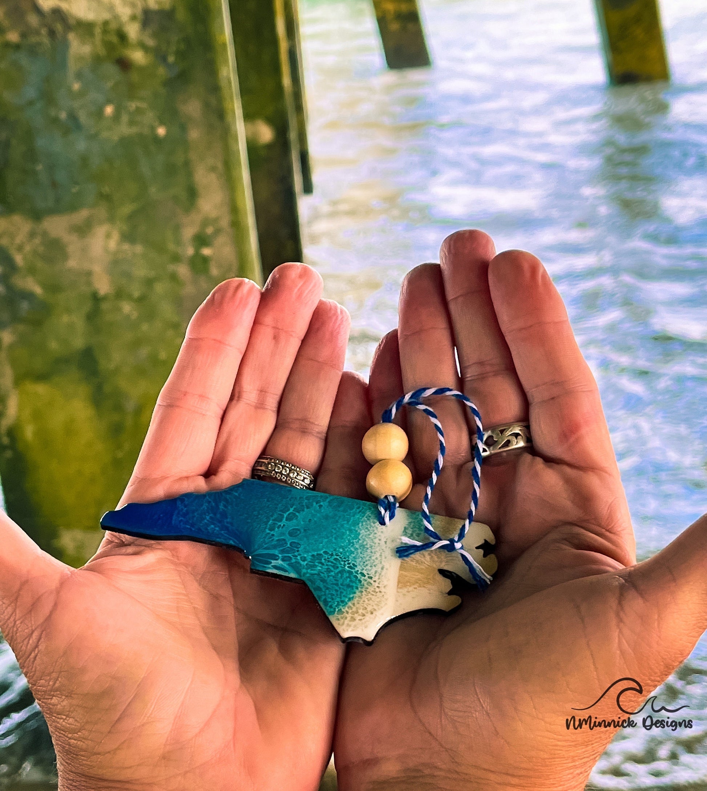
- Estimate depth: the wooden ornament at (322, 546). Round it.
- Approx. 14 inches.
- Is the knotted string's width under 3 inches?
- Yes.
